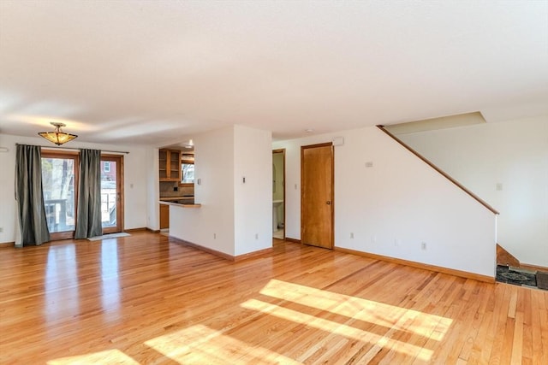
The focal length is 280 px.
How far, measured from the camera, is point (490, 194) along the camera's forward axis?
4.70 meters

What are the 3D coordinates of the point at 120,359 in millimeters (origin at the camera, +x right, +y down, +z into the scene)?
(-1155, 1332, 2076)

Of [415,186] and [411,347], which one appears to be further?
[415,186]

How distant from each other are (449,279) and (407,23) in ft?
11.5

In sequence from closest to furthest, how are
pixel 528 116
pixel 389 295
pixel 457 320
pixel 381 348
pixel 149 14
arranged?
pixel 149 14
pixel 381 348
pixel 457 320
pixel 389 295
pixel 528 116

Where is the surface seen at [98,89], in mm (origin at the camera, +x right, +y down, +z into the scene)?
(-1817, -964, 2852)

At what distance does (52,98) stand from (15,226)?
4.36 meters

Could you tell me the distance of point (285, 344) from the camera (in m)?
2.29

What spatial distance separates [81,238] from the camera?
6.44m

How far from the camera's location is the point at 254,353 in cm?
217

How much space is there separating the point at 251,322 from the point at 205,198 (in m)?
3.11

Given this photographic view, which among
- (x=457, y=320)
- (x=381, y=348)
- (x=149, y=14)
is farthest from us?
(x=457, y=320)

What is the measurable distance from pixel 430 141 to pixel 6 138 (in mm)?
8516

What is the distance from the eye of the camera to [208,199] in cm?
529

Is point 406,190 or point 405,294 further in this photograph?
point 406,190

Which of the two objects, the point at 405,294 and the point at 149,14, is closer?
the point at 149,14

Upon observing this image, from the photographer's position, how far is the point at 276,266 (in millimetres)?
4418

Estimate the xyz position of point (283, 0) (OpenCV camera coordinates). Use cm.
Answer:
(5, -97, 147)

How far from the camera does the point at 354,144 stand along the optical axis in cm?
512

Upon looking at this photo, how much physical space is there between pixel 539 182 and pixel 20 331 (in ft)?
22.2

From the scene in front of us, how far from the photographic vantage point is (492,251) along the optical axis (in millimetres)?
3703

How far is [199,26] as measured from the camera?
1.72 meters

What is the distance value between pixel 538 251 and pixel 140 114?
6.33m
